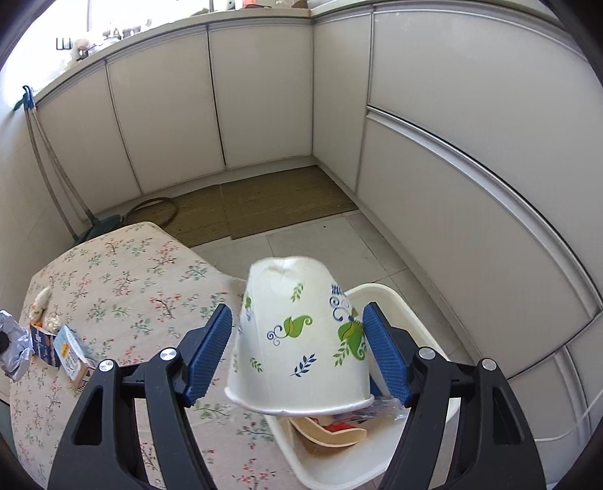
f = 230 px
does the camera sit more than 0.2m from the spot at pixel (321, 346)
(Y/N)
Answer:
N.
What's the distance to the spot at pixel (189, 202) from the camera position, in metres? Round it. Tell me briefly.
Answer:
0.93m or so.
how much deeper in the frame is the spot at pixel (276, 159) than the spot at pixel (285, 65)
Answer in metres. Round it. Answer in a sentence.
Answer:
Depth difference is 0.30m.
